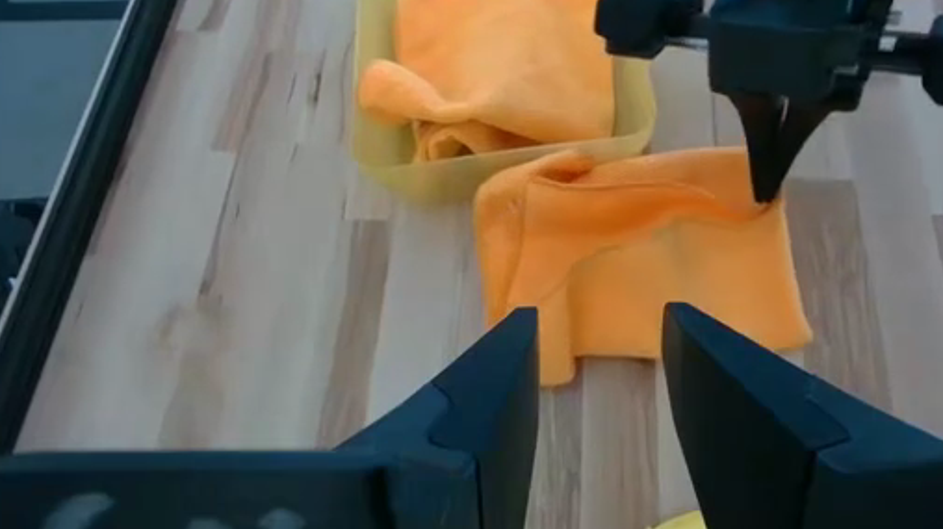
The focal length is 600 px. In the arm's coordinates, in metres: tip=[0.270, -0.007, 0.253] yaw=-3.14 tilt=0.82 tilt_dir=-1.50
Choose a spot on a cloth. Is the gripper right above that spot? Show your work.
Cloth: pixel (496, 80)
Where the gripper would land: (596, 465)
Error right in the picture ≈ -0.055 m
Error up in the picture ≈ 0.221 m
Picture right, in the arm's axes = (cos(yaw), sin(yaw)) = (cos(-3.14), sin(-3.14)) = (-1.000, -0.002)
Picture up, in the arm's axes = (-sin(yaw), cos(yaw)) = (0.002, -1.000)
Move = error right · picture right + error up · picture up = -0.055 · (-1.000, -0.002) + 0.221 · (0.002, -1.000) = (0.055, -0.221) m
Target = tip + move = (0.270, -0.007) + (0.055, -0.221) = (0.325, -0.228) m
Length of the move = √(0.055² + (-0.221)²) = 0.228 m
Lined up (within 0.02 m)? 0.228 ≥ 0.02, so no
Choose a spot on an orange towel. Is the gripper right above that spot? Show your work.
Orange towel: pixel (617, 238)
Where the gripper would land: (596, 465)
Error right in the picture ≈ 0.017 m
Error up in the picture ≈ 0.122 m
Picture right, in the arm's axes = (cos(yaw), sin(yaw)) = (cos(-3.14), sin(-3.14)) = (-1.000, -0.002)
Picture up, in the arm's axes = (-sin(yaw), cos(yaw)) = (0.002, -1.000)
Move = error right · picture right + error up · picture up = 0.017 · (-1.000, -0.002) + 0.122 · (0.002, -1.000) = (-0.017, -0.122) m
Target = tip + move = (0.270, -0.007) + (-0.017, -0.122) = (0.253, -0.129) m
Length of the move = √((-0.017)² + (-0.122)²) = 0.123 m
Lined up (within 0.02 m)? 0.123 ≥ 0.02, so no
